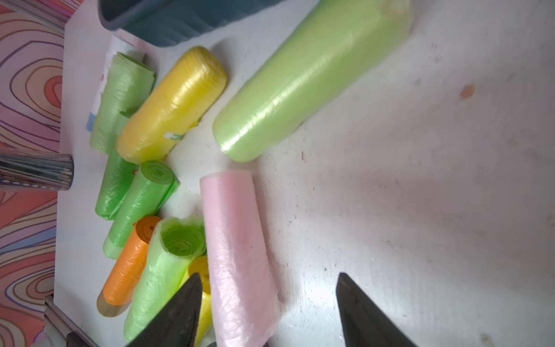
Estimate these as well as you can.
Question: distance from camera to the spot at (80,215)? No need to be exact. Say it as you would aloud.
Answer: forty-three centimetres

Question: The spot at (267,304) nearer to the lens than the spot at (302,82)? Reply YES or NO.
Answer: NO

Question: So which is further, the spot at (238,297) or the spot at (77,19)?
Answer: the spot at (77,19)

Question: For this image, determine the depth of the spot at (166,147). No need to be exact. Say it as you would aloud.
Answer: twenty-five centimetres

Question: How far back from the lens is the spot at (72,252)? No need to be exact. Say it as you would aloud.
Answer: forty-four centimetres

